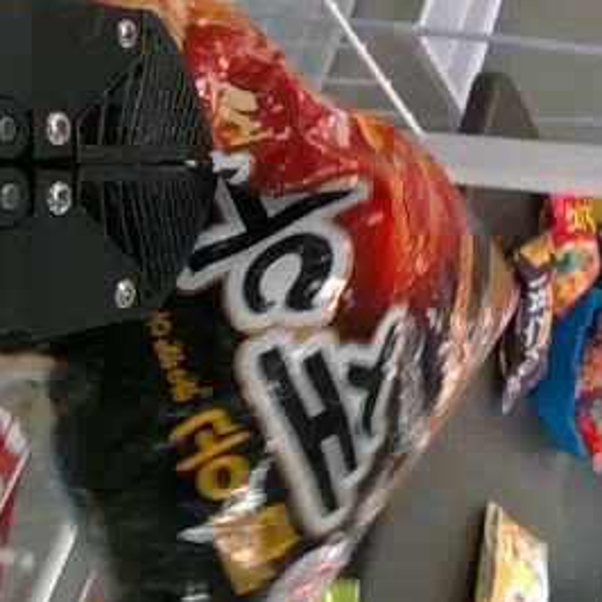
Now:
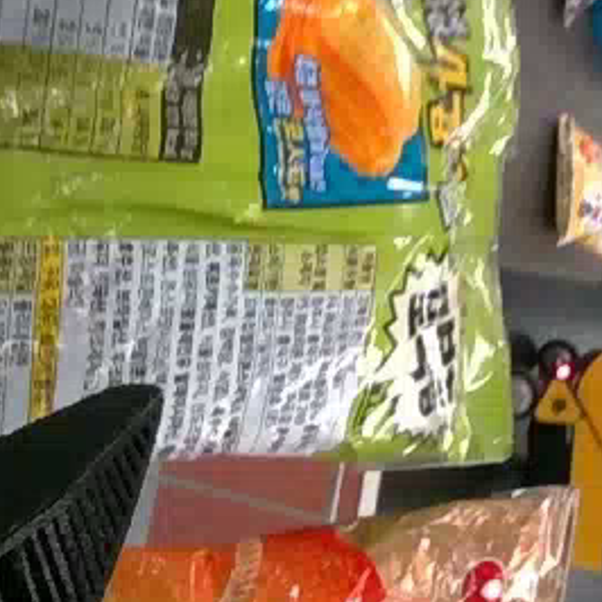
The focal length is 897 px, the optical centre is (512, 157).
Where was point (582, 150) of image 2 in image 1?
[509, 544]
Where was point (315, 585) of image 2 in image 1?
out of view
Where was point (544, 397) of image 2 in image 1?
out of view
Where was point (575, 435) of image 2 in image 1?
out of view
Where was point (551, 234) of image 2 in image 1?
out of view
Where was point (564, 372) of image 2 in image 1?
out of view
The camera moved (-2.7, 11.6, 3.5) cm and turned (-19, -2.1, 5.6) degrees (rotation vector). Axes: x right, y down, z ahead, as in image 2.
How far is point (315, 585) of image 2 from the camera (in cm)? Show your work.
Match in image 1: out of view, so can't triangulate
Depth ≈ 22.0 cm
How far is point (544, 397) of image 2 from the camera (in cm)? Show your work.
Match in image 1: out of view, so can't triangulate
Depth ≈ 324.4 cm
